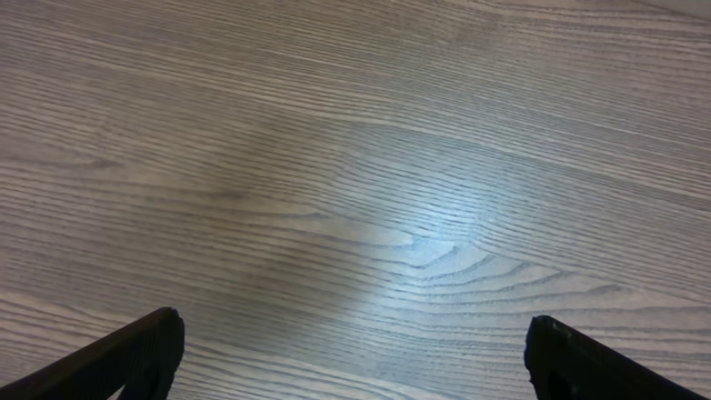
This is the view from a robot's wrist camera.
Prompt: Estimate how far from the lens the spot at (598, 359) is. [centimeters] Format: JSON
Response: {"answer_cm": 6.9}

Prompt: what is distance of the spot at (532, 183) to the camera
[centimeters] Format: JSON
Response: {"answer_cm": 31.3}

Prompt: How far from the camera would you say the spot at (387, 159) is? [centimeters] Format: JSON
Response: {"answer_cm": 30.9}

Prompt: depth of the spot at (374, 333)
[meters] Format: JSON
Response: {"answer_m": 0.299}

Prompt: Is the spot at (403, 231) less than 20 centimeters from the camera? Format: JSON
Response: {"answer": false}

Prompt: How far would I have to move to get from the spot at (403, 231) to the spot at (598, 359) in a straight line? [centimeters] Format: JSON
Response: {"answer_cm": 23.7}

